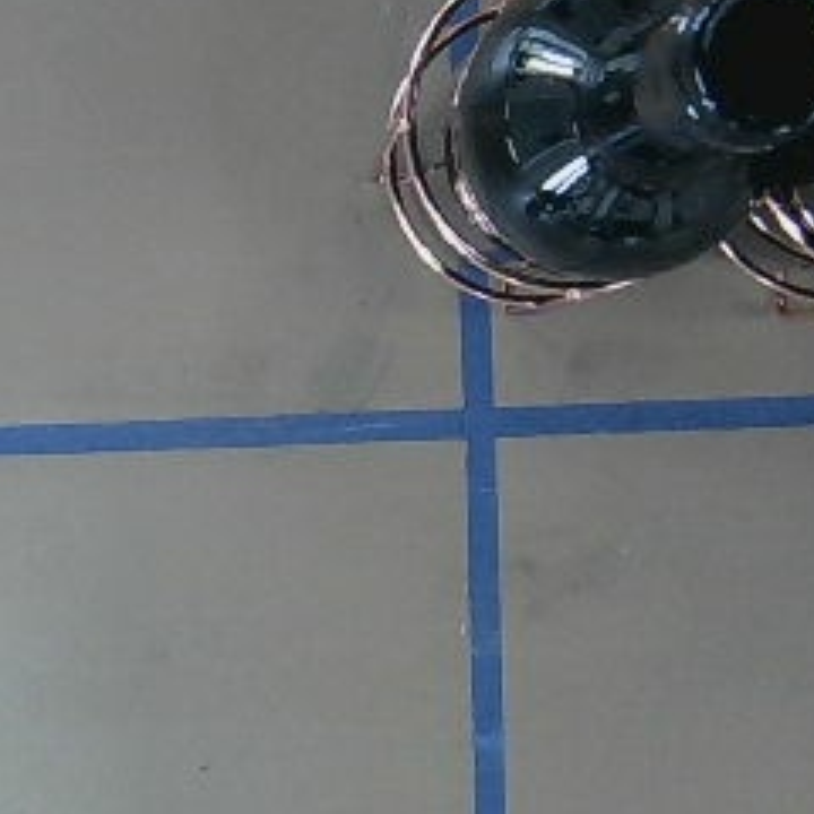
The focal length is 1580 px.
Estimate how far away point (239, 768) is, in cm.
51.7
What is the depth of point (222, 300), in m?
0.514
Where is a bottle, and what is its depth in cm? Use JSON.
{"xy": [591, 103], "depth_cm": 32.8}
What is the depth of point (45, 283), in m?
0.516
